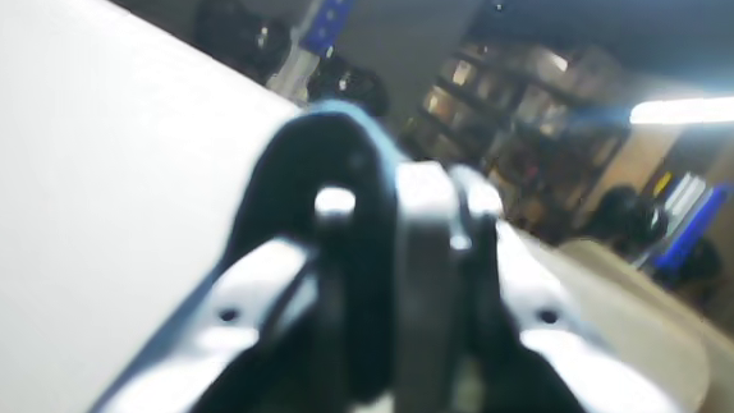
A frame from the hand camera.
Relative to the spot at (x=63, y=226), the spot at (x=284, y=74) is further back by 47.7cm.
Relative to the spot at (x=243, y=104), the spot at (x=235, y=30) is further back by 48.5cm.
Relative to the spot at (x=32, y=23), the spot at (x=26, y=394) is further back by 7.0cm.
The distance from the camera to the spot at (x=206, y=205) is 46.7cm.
Measured in 3D, the distance from the spot at (x=206, y=205) to the spot at (x=26, y=394) is 19.0cm.
